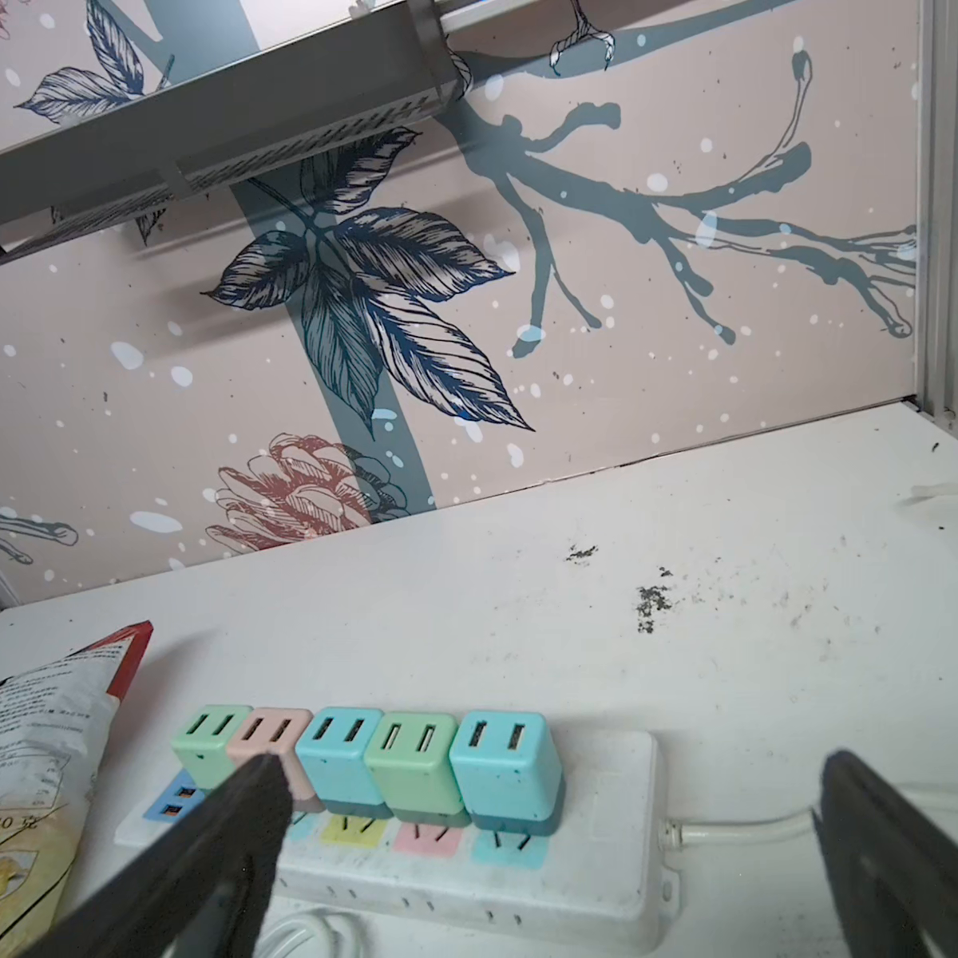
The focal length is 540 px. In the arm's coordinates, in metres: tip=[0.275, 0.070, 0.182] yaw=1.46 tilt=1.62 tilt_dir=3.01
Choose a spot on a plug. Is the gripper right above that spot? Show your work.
Plug: at (504, 760)
Spot straight below the gripper: below the image
Offset right in the image ≈ -0.043 m
Offset up in the image ≈ 0.091 m
Image right, in the arm's axes = (cos(yaw), sin(yaw)) = (cos(1.46), sin(1.46)) = (0.111, 0.994)
Image up, in the arm's axes = (-sin(yaw), cos(yaw)) = (-0.994, 0.111)
Move = offset right × image right + offset up × image up = -0.043 × (0.111, 0.994) + 0.091 × (-0.994, 0.111) = (-0.095, -0.033) m
New position = tip + move = (0.275, 0.070) + (-0.095, -0.033) = (0.180, 0.037) m
Distance to move = √((-0.095)² + (-0.033)²) = 0.101 m
Lined up (within 0.02 m)? 0.101 ≥ 0.02, so no
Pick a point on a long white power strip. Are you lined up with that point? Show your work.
Long white power strip: at (579, 886)
Spot straight below the gripper: below the image
Offset right in the image ≈ -0.024 m
Offset up in the image ≈ 0.068 m
Image right, in the arm's axes = (cos(yaw), sin(yaw)) = (cos(1.46), sin(1.46)) = (0.111, 0.994)
Image up, in the arm's axes = (-sin(yaw), cos(yaw)) = (-0.994, 0.111)
Move = offset right × image right + offset up × image up = -0.024 × (0.111, 0.994) + 0.068 × (-0.994, 0.111) = (-0.070, -0.016) m
New position = tip + move = (0.275, 0.070) + (-0.070, -0.016) = (0.205, 0.054) m
Distance to move = √((-0.070)² + (-0.016)²) = 0.072 m
Lined up (within 0.02 m)? 0.072 ≥ 0.02, so no
